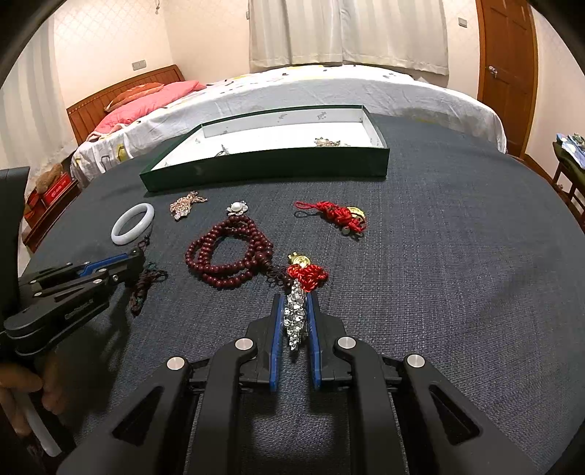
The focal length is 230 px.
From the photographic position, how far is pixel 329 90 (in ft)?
1.508

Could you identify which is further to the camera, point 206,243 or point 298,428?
point 206,243

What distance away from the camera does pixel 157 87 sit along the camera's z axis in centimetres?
106.2

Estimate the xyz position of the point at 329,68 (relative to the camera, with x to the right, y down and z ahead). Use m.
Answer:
(0.234, -1.227, 1.182)

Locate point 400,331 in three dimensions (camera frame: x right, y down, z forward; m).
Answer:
(0.061, 0.051, 0.114)

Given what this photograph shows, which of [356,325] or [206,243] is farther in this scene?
[206,243]

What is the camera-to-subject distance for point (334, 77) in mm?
444

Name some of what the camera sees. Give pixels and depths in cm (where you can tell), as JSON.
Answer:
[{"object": "red-brown bead necklace", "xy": [227, 280]}, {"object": "red knot", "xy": [307, 273], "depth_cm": 14.1}, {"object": "silver sparkly tassel", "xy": [295, 318], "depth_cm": 12.1}]

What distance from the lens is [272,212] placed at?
202 mm

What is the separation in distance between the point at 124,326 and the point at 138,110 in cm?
137.1

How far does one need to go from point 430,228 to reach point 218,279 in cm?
17.5

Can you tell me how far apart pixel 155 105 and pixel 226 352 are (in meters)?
1.537

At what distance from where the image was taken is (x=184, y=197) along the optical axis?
23.7cm

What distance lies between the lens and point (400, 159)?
0.251 metres

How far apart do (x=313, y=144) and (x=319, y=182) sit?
0.104m

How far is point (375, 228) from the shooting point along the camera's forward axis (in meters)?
0.173

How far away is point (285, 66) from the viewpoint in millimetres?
1451

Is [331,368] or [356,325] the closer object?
[331,368]
